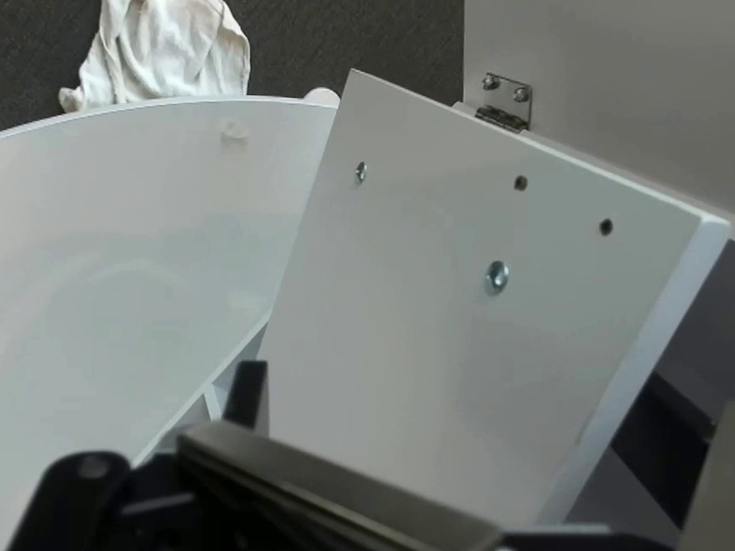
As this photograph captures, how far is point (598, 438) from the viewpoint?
0.147 meters

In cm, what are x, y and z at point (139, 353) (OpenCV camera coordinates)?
(-17.6, 6.0, 48.2)

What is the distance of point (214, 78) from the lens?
118.9 centimetres

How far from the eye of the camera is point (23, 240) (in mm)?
422

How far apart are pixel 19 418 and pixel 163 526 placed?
43.7 centimetres

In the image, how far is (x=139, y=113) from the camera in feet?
1.366

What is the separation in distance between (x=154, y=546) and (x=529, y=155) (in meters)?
0.125

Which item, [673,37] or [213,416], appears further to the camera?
[213,416]

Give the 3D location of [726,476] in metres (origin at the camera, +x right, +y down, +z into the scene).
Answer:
(0.056, 0.032, 0.104)

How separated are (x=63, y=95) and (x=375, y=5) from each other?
613mm

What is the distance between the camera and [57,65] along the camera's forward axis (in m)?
1.087

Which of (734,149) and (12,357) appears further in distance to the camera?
(12,357)

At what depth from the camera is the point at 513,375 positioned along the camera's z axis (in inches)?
6.33

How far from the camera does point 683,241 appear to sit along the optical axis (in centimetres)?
13.0

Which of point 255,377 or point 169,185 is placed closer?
point 255,377

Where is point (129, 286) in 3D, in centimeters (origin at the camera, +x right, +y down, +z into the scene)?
(-17.5, 0.8, 45.8)

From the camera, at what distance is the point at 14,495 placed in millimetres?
500

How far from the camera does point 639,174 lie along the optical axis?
0.956 feet

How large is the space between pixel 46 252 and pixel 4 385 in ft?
0.371

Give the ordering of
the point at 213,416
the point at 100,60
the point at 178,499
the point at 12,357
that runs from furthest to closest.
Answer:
the point at 100,60, the point at 12,357, the point at 213,416, the point at 178,499

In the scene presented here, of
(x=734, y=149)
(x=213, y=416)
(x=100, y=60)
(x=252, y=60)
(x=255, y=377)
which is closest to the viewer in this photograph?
(x=255, y=377)

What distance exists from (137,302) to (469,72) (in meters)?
0.282
